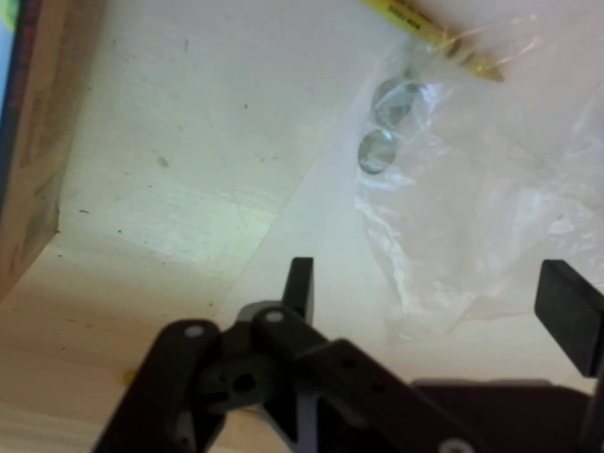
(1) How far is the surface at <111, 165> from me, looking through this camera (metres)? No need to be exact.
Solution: It's about 0.19 m away.
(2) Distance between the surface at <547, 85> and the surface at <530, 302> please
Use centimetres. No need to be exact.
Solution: About 12 cm.
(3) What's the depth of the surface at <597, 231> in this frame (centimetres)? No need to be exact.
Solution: Somewhere near 22 cm.
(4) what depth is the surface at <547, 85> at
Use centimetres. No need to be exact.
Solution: It's about 18 cm away.
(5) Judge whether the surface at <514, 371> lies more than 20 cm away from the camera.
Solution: Yep.
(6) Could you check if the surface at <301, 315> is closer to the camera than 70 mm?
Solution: Nope.
